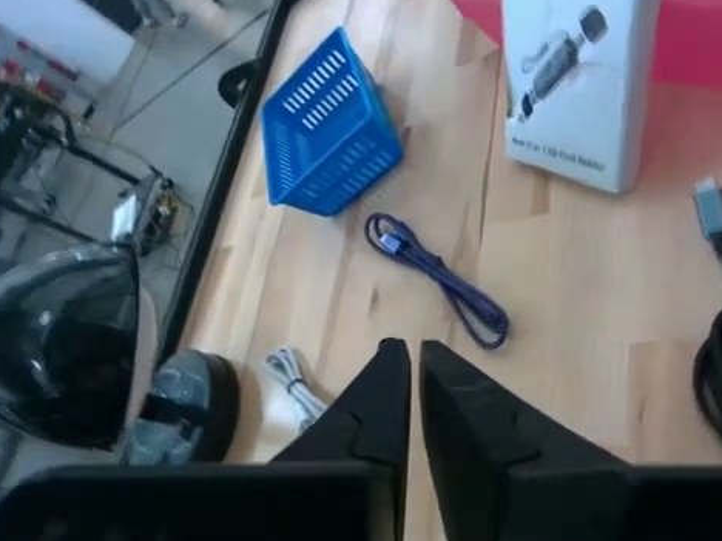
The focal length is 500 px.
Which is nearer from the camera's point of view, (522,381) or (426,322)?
(522,381)

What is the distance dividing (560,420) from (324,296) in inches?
8.40

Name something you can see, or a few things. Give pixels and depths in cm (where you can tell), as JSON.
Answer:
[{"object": "silver connector", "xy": [295, 376], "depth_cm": 37.0}, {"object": "purple cable", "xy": [441, 278]}]

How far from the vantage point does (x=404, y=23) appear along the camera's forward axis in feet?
1.597

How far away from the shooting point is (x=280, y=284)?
0.456 meters

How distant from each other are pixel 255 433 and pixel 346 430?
1.167 feet

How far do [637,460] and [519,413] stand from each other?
18.1cm

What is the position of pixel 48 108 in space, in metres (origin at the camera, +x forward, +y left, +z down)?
(2.932, 1.829, -0.947)

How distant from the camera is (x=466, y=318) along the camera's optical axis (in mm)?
299

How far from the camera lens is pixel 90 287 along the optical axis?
0.287m

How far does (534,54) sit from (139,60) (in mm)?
5585

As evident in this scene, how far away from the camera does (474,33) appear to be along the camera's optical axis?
40.7 cm

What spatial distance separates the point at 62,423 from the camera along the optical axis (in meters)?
0.269

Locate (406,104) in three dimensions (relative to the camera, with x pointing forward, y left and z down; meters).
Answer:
(0.432, -0.039, -0.144)

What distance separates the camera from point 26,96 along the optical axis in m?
2.701

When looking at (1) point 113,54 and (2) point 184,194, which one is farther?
(1) point 113,54

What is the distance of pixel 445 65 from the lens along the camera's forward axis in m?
0.417

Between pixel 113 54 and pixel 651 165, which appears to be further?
pixel 113 54
